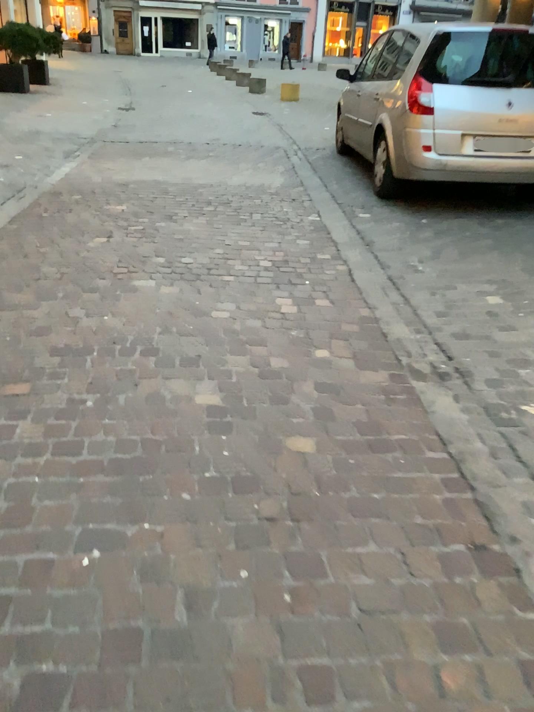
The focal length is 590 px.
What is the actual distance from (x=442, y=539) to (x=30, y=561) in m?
1.17

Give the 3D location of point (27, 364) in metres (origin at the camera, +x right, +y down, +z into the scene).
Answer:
(-1.06, 0.07, 2.63)

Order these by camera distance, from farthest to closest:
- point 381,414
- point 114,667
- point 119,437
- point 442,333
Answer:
point 442,333 → point 381,414 → point 119,437 → point 114,667

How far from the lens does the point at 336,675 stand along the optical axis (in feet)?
4.43

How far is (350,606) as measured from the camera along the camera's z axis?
1525mm

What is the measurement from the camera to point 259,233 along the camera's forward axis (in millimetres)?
4535

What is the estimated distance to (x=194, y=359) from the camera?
271 centimetres

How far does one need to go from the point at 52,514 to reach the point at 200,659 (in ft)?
2.21

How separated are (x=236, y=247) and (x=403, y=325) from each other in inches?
60.6

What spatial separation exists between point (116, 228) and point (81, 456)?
9.43 ft

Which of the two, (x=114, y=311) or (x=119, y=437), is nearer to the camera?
(x=119, y=437)

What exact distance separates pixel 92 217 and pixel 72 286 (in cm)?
156

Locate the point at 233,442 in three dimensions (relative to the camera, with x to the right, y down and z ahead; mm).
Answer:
(-117, 342, 2154)

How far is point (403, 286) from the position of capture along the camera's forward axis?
3678 mm

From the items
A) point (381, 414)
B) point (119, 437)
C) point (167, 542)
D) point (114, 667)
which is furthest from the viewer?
point (381, 414)

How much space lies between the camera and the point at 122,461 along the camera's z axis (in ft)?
6.64

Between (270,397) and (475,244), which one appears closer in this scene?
(270,397)

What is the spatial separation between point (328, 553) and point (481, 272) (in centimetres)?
279

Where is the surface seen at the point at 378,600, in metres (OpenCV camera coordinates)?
(0.29, 0.66, 1.54)

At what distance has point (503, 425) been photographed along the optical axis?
2.34 meters

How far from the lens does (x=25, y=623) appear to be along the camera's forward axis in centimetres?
145

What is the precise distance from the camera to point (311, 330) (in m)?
3.04

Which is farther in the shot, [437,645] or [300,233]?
[300,233]
